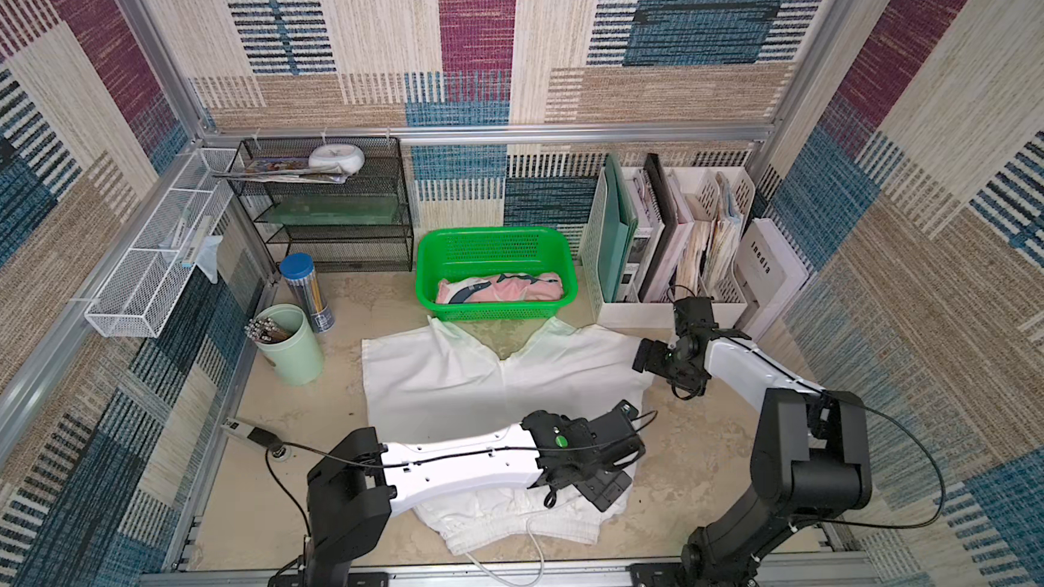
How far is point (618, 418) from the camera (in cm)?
58.0
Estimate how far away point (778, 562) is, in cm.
78.8
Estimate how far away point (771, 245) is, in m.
0.95
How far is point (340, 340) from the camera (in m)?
1.07
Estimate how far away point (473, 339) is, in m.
1.07
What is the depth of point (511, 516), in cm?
81.6
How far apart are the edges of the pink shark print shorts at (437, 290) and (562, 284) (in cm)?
29.7
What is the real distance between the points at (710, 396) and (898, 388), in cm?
31.5
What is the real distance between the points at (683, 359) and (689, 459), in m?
0.27
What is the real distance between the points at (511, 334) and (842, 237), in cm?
65.8
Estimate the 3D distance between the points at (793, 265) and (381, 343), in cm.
88.8
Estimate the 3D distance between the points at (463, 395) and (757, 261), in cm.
69.7
